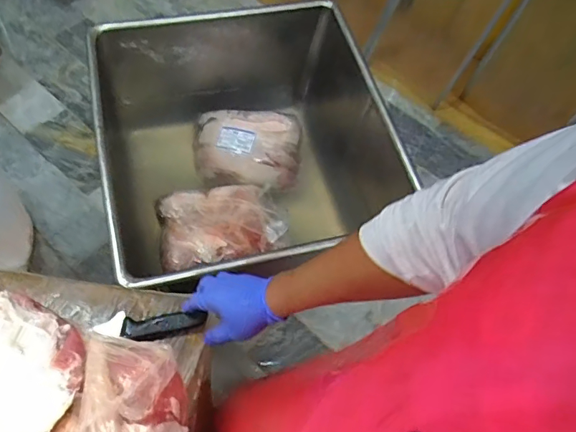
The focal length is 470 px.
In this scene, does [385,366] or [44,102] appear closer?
[385,366]

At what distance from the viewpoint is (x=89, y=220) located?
1.537 m

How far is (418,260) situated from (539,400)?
0.916ft

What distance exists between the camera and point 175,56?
122.2cm

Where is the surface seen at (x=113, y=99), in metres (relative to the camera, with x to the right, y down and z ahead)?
(-0.490, -0.327, 1.263)

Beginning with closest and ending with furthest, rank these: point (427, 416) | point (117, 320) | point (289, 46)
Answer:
point (427, 416)
point (117, 320)
point (289, 46)

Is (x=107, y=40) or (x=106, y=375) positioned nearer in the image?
(x=106, y=375)

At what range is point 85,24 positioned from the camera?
1.910m

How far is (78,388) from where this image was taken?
1.627 ft

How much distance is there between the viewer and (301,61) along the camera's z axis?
1.299 meters

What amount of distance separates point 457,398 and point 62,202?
158.3cm

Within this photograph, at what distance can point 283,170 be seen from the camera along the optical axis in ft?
4.337

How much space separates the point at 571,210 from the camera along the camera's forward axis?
258mm

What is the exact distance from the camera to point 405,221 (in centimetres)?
48.3

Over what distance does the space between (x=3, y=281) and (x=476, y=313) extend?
707 mm

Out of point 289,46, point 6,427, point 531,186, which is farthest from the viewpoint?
point 289,46

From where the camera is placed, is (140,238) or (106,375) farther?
(140,238)

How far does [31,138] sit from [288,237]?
42.86 inches

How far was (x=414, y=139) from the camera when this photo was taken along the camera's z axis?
190.1 centimetres

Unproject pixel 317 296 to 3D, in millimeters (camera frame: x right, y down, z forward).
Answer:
(31, 93, 568)

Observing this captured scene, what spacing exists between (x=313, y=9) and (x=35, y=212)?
110.3cm

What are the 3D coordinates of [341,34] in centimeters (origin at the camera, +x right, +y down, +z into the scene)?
(13.1, -46.3, 120.9)

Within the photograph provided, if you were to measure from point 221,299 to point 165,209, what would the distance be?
2.015 ft
